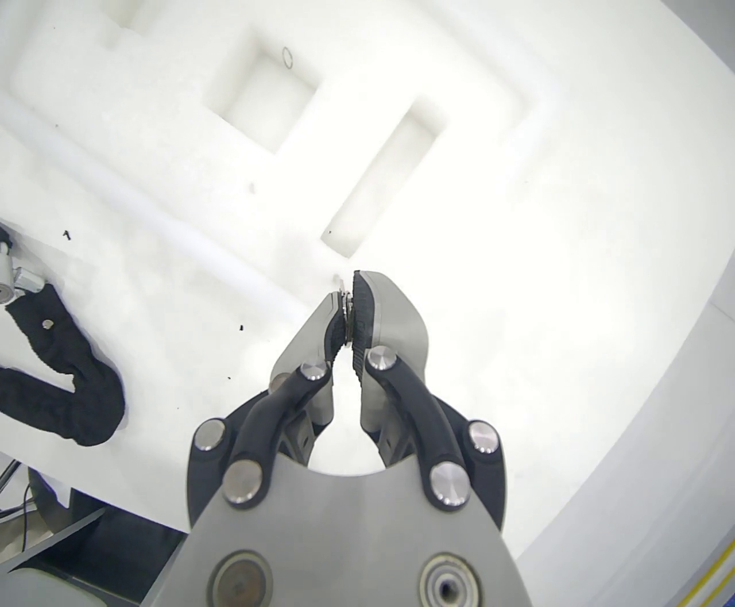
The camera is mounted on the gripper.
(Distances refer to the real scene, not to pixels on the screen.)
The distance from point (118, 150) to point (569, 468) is 44.4 cm.
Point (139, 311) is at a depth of 20.8 cm.
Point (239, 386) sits 22.5 cm from the camera.
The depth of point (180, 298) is 20.6 cm.
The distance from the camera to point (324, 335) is 9.7 cm.
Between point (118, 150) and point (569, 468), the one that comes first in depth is point (118, 150).
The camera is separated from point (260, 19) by 14.0 cm.
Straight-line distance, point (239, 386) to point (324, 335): 16.5 cm.
